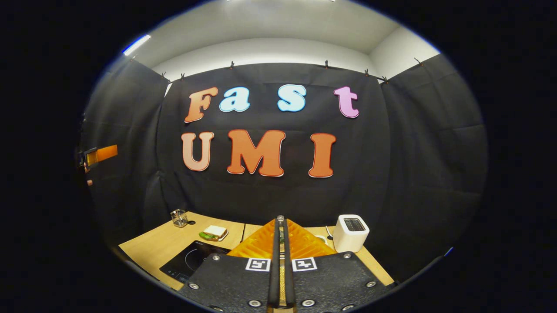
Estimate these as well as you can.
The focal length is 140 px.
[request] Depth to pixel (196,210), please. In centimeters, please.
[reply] 86.9 centimeters.
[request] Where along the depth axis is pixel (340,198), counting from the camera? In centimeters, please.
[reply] 84.5 centimeters.
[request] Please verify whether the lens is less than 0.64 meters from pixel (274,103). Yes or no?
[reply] No.
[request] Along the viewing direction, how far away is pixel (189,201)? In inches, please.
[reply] 34.2 inches.
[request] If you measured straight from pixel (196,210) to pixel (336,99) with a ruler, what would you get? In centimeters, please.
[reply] 138.6 centimeters.
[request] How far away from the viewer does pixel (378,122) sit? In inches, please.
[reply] 32.0 inches.
